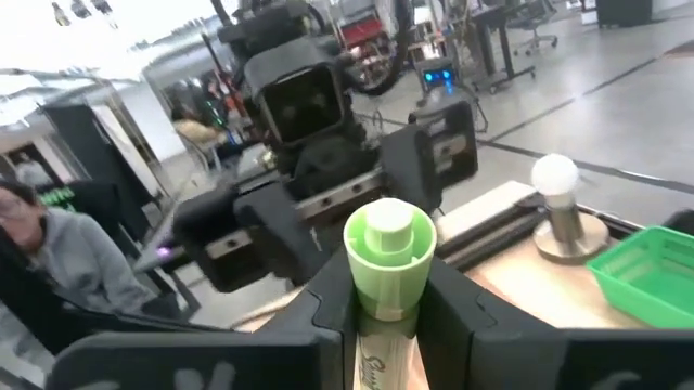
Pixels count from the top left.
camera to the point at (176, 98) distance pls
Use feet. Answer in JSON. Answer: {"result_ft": 13}
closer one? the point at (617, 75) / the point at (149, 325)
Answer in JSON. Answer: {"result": "point at (149, 325)"}
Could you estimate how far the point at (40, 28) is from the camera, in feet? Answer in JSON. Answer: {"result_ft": 12}
